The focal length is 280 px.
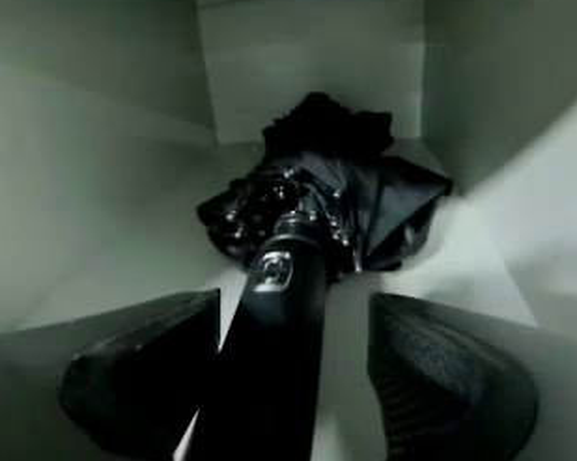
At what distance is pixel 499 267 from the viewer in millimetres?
148

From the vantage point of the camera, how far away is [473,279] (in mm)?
146

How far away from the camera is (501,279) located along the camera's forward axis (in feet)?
0.465

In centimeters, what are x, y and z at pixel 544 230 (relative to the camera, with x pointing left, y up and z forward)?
(-13.3, -0.7, 11.8)

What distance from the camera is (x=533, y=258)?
5.08 inches

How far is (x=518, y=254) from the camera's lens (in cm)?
14.3

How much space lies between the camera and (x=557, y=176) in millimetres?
104

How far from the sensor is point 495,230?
0.166 meters

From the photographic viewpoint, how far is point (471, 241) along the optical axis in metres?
0.170

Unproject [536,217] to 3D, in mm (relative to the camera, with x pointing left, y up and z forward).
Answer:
(-134, 0, 124)

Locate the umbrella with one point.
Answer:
(342, 180)
